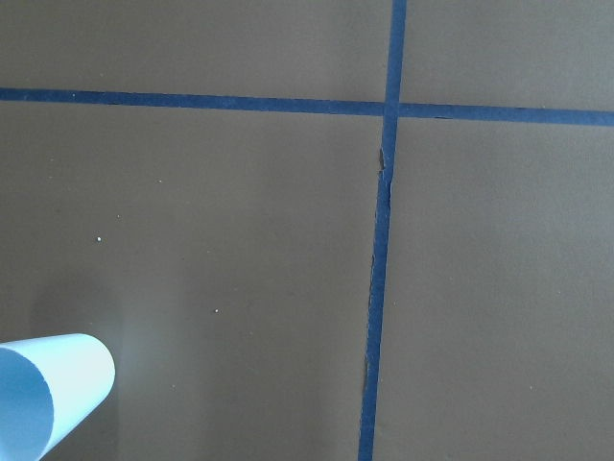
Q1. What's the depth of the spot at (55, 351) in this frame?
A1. approximately 28.5 centimeters

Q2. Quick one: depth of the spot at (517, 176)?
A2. approximately 31.2 centimeters

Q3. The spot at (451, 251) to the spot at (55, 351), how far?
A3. approximately 27.4 centimeters

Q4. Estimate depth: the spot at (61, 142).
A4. approximately 34.9 centimeters

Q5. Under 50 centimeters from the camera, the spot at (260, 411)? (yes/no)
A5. yes

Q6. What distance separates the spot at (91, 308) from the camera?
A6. approximately 34.4 centimeters

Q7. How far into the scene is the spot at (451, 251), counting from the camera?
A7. approximately 31.6 centimeters

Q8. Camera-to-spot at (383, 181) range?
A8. approximately 32.2 centimeters

